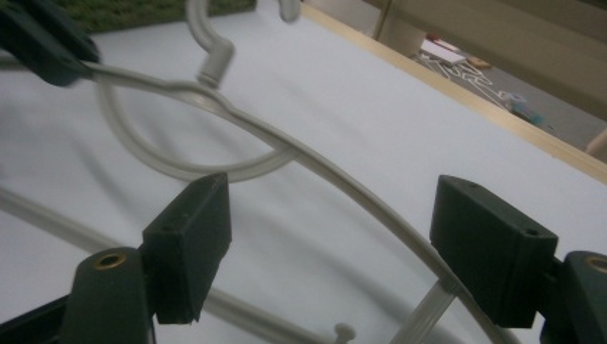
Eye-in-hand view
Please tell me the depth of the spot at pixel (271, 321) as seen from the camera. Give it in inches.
6.3 in.
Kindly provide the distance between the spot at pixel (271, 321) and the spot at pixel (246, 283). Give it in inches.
1.0 in.
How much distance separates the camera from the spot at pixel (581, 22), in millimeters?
1197 mm.
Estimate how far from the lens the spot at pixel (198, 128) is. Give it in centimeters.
25.1 cm.
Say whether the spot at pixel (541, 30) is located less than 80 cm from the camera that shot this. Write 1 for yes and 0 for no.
0
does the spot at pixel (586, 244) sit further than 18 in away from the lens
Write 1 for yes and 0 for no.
0
